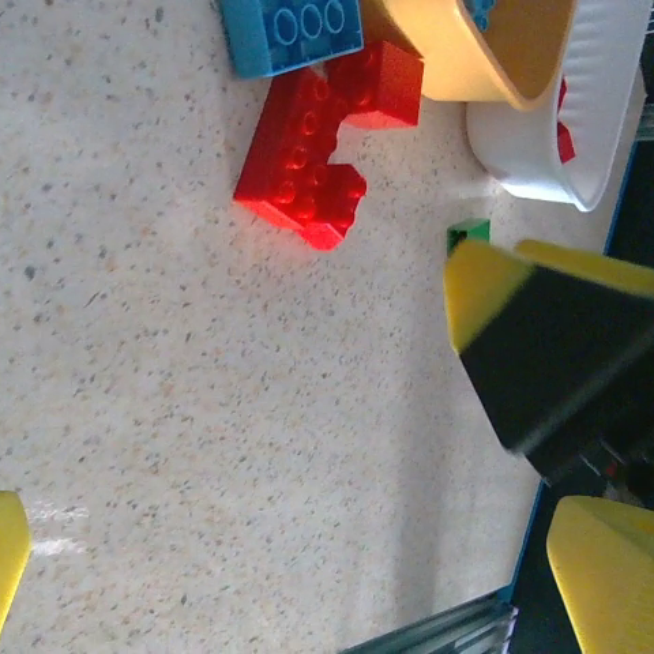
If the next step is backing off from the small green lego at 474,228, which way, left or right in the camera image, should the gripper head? left
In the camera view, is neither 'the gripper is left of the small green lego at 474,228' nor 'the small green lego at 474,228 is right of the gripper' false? yes
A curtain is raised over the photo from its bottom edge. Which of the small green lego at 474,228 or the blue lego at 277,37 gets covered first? the small green lego
